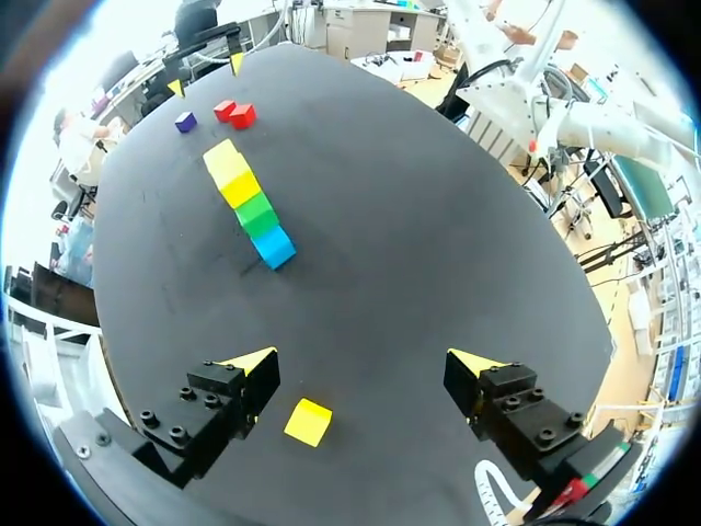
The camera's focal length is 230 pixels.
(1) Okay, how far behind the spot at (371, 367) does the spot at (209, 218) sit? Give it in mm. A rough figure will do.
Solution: approximately 36 mm
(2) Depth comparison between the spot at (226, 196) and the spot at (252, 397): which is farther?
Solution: the spot at (226, 196)
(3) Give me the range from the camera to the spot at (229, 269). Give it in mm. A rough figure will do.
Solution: approximately 223 mm
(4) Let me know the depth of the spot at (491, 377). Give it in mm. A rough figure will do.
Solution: approximately 67 mm
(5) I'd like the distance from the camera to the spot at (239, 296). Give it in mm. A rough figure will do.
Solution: approximately 216 mm
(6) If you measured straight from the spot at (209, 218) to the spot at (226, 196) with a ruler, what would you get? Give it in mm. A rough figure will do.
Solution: approximately 112 mm
